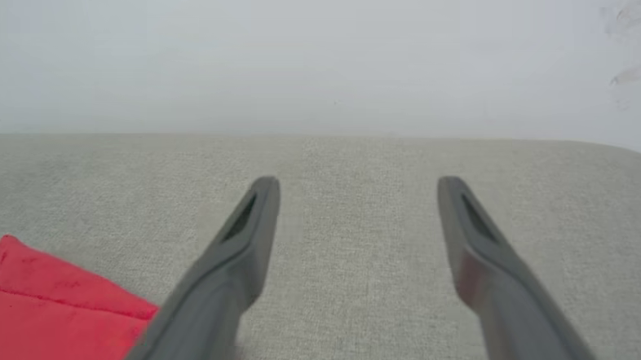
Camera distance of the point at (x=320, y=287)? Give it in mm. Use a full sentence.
From where the picture was taken, the point at (x=320, y=287) is about 293 mm away.
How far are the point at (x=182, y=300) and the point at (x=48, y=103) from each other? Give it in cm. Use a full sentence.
The real-world distance between the point at (x=182, y=300) and the point at (x=48, y=103) is approximately 86.7 cm.
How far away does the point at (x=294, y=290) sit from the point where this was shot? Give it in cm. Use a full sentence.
The z-distance from the camera to the point at (x=294, y=290) is 29.3 cm.
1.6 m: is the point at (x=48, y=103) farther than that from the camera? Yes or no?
No
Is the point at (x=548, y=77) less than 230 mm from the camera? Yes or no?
No
